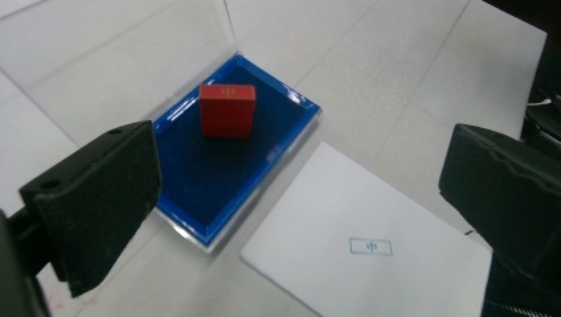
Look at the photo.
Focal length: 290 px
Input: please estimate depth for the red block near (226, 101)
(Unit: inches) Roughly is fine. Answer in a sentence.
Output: The z-distance from the camera to the red block near (226, 101) is 7 inches.
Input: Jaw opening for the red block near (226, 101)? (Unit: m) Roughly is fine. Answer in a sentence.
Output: The physical width of the red block near (226, 101) comes out to 0.03 meters.
